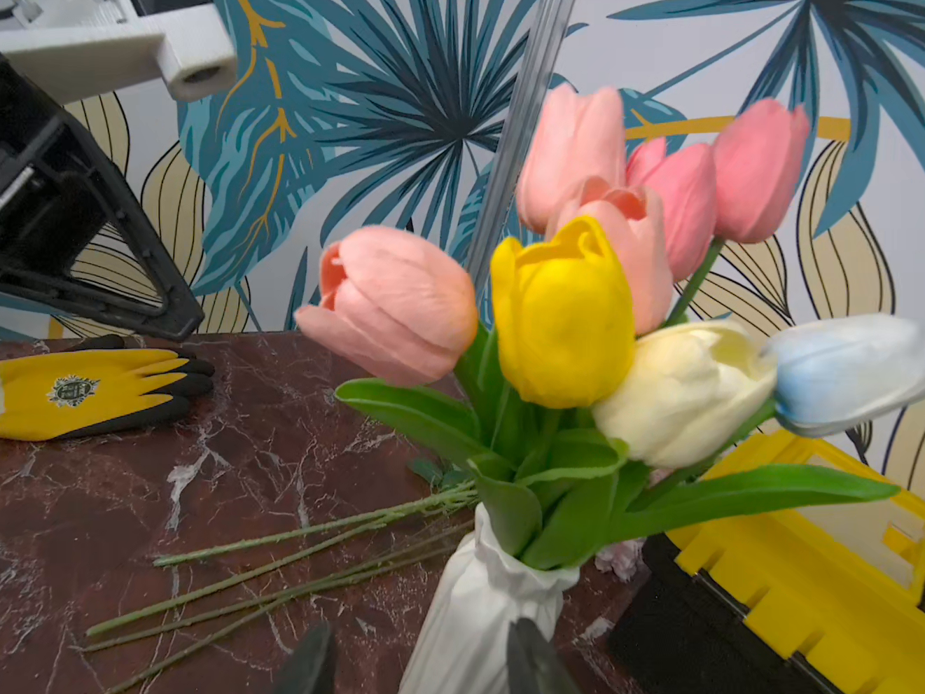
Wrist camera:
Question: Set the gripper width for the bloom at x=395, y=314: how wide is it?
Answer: Probably around 40 millimeters.

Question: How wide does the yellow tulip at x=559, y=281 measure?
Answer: About 31 millimeters, judging by the image.

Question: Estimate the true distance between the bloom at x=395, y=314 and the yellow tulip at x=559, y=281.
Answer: About 36 millimeters apart.

